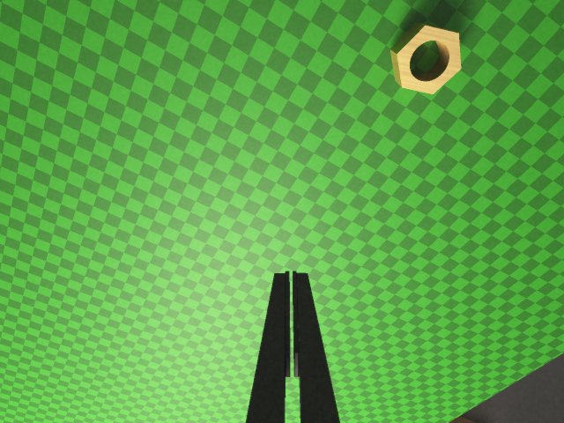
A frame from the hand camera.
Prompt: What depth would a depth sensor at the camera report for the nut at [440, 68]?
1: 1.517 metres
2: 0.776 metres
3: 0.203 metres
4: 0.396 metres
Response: 3

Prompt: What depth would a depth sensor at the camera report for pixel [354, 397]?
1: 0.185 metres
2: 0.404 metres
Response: 2

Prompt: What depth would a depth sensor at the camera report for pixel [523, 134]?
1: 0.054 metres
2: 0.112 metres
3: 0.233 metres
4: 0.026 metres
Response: 3

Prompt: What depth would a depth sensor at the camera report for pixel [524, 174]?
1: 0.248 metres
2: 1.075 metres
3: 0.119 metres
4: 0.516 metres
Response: 1

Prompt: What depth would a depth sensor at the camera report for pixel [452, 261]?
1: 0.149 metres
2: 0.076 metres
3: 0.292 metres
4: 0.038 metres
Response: 3

